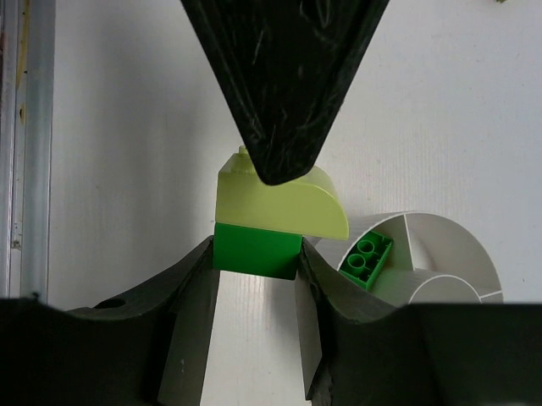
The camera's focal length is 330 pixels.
How much more distant than the pale green curved lego located at (x=284, y=207) is the white divided dish located at (x=440, y=254) (m)? Reply in plain English. By about 0.187 m.
Depth order question: does the dark green lego located at (x=254, y=250) come after the spot at (x=417, y=46) going away from the camera? No.
The spot at (x=17, y=232): how much farther than the spot at (x=275, y=164) (m)? Reply in plain English. It's 0.190 m deeper.
Which object lies further away from the lens, the spot at (x=292, y=14) or the spot at (x=179, y=68)? Reply in plain English. The more distant is the spot at (x=179, y=68).
How distant is the white divided dish located at (x=440, y=254) from the dark green lego located at (x=254, y=250) (m)? Reply in plain English. Around 0.241 m.
